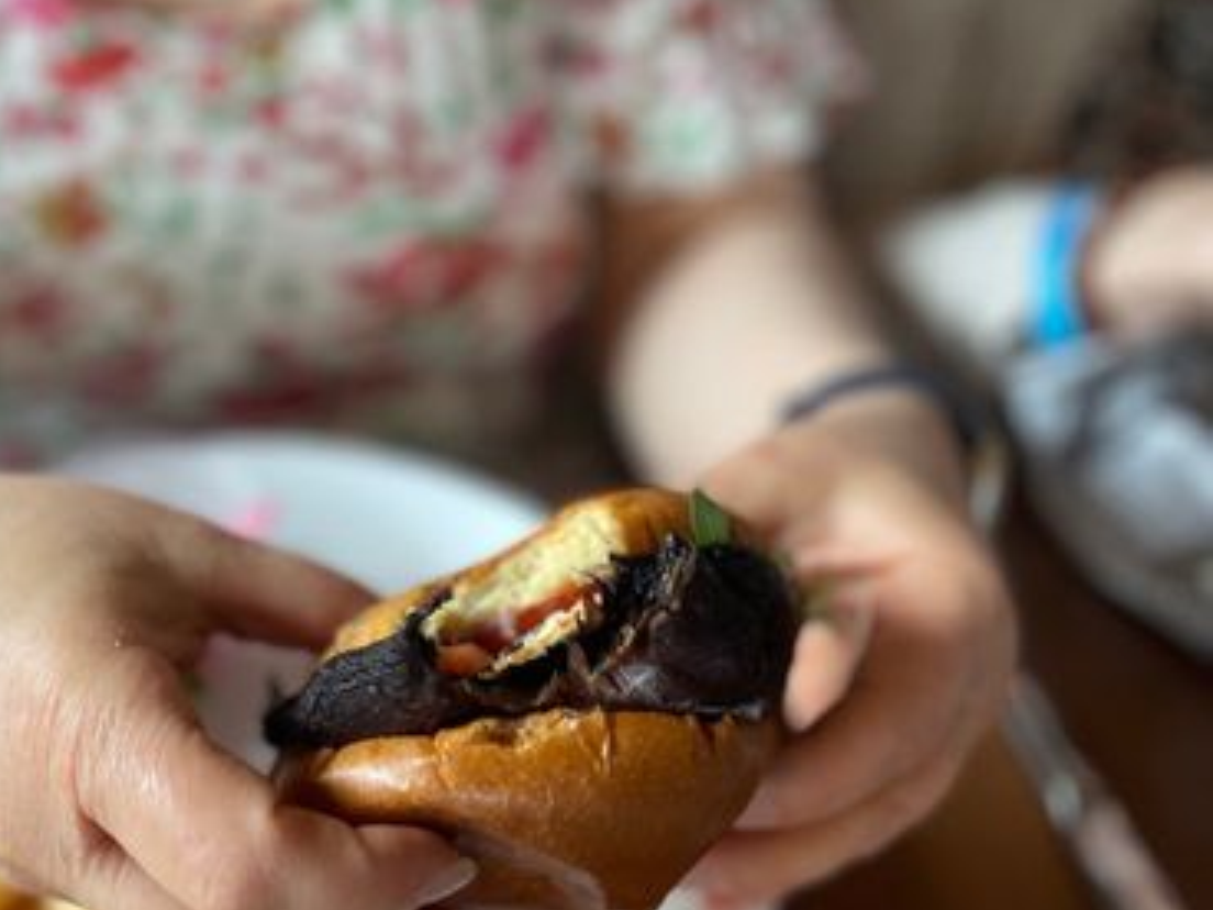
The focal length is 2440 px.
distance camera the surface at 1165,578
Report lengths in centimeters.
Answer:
63.7cm
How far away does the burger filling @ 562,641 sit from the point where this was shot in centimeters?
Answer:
42.8cm
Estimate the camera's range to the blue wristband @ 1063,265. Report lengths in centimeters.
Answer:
72.7cm
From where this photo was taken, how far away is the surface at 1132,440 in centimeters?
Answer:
65.5cm
